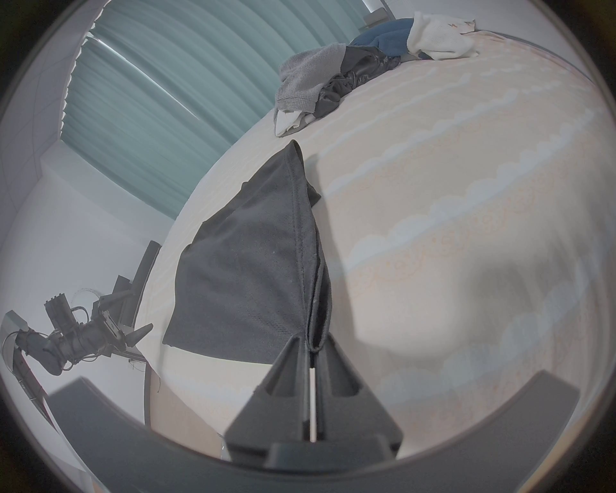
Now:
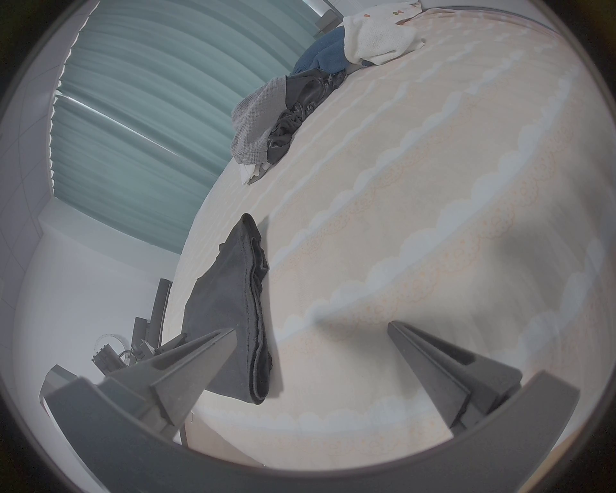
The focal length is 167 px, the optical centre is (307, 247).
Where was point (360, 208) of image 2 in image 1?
[445, 142]
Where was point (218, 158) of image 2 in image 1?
[237, 127]
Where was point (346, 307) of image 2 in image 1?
[452, 220]
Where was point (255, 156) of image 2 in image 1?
[304, 102]
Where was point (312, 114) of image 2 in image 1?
[364, 84]
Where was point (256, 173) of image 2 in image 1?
[296, 124]
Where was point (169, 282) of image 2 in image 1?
[159, 245]
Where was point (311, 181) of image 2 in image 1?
[377, 124]
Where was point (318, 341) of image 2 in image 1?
[416, 261]
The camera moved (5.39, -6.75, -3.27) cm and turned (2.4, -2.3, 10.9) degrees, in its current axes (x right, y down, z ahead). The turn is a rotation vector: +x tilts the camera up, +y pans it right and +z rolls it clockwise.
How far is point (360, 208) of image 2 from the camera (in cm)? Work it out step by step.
Match in image 1: (445, 142)
Lens distortion: too large to triangulate
Depth by eye: about 12.6 cm
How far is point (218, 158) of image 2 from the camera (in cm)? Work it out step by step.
Match in image 1: (237, 127)
Lens distortion: too large to triangulate
Depth by eye: about 138.6 cm
